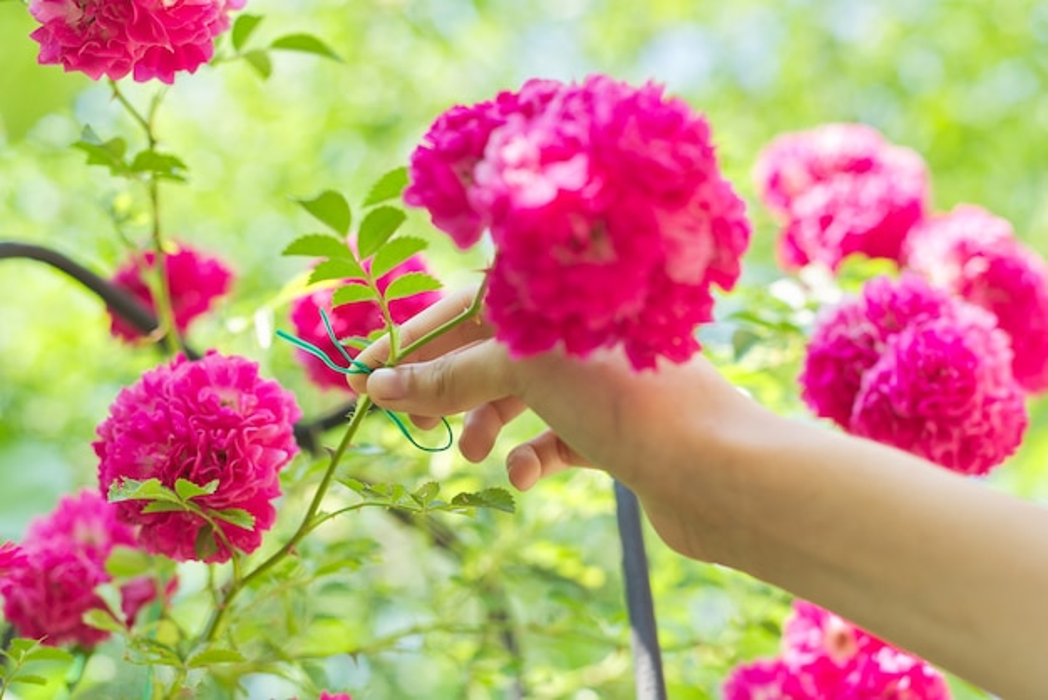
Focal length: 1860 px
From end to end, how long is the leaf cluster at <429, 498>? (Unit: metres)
It measures roughly 0.075 m.
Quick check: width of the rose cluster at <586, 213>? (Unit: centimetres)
It measures about 11.8 cm.
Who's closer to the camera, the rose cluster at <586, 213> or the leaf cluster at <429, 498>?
That's the rose cluster.
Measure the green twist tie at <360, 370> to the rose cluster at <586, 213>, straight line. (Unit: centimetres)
About 17.3 cm.
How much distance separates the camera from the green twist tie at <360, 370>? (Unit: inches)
The green twist tie at <360, 370> sits about 30.5 in away.
